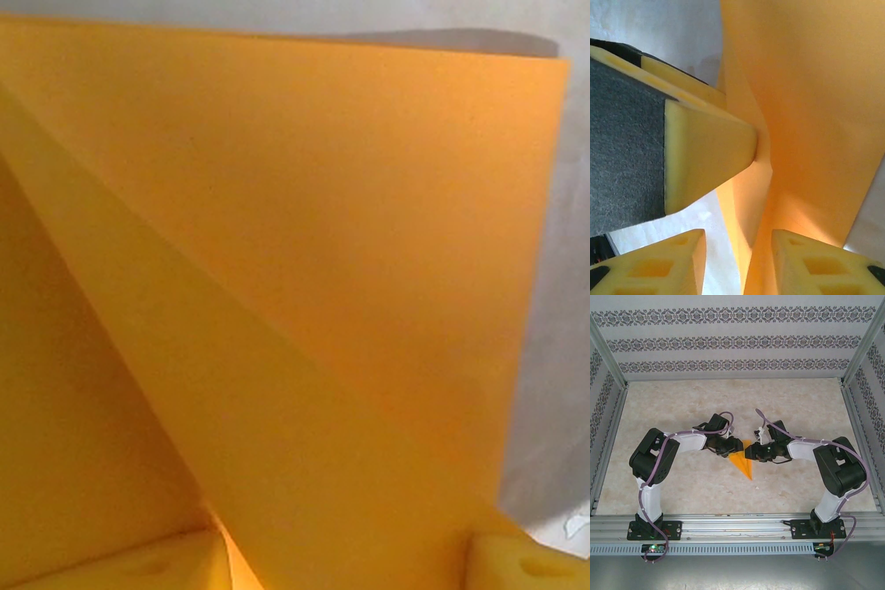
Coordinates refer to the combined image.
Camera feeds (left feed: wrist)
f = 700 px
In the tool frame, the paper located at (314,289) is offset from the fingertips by 0.1 inches to the left, 1.4 inches up and 0.5 inches forward.
